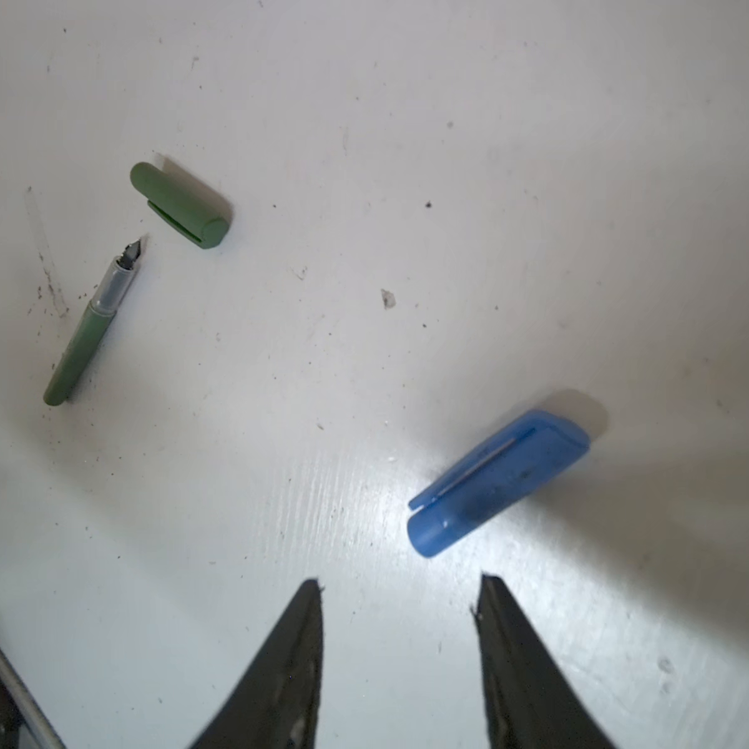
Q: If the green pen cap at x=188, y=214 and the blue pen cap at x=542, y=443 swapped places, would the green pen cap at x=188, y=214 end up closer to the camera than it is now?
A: yes
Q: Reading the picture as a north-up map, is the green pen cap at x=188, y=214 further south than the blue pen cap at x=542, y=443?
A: no
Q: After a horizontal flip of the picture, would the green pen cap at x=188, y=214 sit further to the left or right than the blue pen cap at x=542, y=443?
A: right
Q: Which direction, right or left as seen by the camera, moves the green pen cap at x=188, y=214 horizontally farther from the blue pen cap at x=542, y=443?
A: left
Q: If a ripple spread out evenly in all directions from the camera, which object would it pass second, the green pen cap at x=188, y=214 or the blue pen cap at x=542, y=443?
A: the green pen cap
